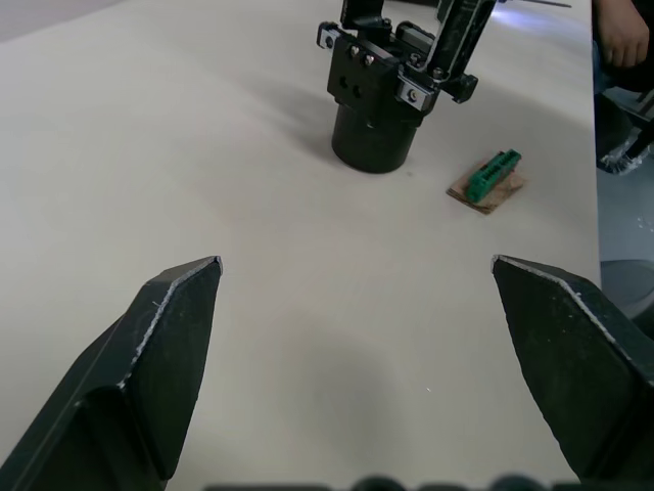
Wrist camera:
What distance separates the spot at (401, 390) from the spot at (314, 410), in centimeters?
3.3 cm.

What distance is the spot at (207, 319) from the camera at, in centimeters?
9.0 cm.

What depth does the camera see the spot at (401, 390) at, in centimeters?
14.4 cm.

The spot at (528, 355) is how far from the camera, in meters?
0.082 m.

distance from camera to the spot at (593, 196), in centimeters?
24.7 cm.

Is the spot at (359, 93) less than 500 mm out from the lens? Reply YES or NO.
YES.

